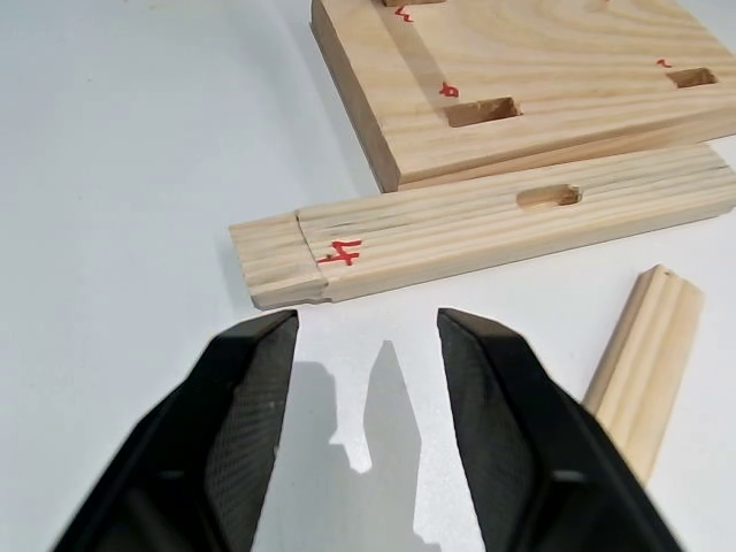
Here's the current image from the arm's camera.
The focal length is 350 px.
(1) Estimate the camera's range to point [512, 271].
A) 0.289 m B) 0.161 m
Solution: B
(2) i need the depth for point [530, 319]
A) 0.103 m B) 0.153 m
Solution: B
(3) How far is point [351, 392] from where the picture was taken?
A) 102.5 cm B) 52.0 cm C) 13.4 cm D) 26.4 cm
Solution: C
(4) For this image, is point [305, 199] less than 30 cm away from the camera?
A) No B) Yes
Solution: B
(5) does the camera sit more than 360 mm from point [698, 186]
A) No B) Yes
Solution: A
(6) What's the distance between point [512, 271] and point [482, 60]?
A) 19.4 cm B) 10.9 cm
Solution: B
